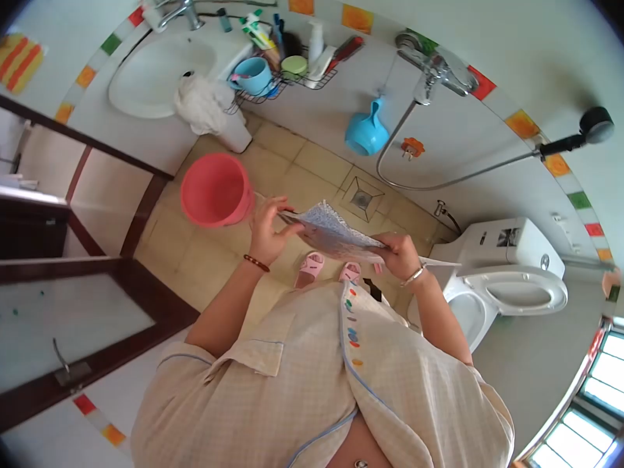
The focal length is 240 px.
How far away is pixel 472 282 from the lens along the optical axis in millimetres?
813

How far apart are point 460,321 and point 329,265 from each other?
3.358 feet

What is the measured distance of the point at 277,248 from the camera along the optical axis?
0.427m

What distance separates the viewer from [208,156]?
3.377 ft

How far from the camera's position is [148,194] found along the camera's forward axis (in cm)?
143.2

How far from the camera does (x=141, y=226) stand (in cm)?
146.8

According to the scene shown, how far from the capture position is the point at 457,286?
2.881 feet

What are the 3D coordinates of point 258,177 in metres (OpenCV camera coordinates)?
(-0.336, -0.358, 1.469)

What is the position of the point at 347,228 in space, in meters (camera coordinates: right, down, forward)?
(0.055, -0.009, 0.372)

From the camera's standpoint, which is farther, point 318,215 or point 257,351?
point 318,215

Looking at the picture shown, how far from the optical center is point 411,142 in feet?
2.604

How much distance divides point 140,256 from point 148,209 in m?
0.374

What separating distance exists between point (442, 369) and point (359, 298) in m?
0.172

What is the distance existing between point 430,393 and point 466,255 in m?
0.887

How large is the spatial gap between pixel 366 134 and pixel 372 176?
54.3 centimetres

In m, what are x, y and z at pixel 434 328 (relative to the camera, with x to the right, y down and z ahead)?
(0.216, 0.164, 0.356)

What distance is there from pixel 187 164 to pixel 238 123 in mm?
507

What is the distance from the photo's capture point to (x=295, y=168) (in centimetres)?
139.7

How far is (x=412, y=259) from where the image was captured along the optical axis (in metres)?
0.387
